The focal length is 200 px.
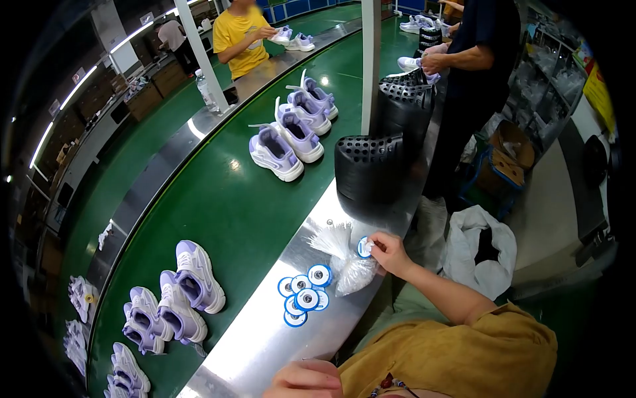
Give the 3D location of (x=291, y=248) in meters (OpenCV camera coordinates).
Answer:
(-0.055, 0.140, 0.471)

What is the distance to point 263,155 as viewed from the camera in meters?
0.588

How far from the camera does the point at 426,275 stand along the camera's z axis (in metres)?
0.342

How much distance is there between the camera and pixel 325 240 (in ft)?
1.499

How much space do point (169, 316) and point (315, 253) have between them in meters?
0.431

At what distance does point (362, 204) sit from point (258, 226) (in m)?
0.276

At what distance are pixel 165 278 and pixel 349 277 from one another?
507 millimetres

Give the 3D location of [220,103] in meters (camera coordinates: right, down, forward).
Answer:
(-0.415, -0.385, 0.781)

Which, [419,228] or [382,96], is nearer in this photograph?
[382,96]

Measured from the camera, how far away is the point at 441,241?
0.948 m

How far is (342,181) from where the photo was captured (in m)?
0.490

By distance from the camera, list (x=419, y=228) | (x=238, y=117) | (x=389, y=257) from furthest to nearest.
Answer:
1. (x=419, y=228)
2. (x=238, y=117)
3. (x=389, y=257)

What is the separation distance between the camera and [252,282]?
1.443 feet

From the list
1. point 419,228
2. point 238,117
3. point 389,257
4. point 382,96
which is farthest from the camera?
point 419,228

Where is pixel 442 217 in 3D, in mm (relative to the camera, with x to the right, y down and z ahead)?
(682, 147, 920)

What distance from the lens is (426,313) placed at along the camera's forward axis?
377 millimetres

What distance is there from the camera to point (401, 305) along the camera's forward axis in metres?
0.473

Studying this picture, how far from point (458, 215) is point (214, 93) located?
54.22 inches

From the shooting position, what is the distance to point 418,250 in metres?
0.900

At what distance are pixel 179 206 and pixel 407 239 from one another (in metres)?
1.045

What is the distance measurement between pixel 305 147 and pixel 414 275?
0.438 meters
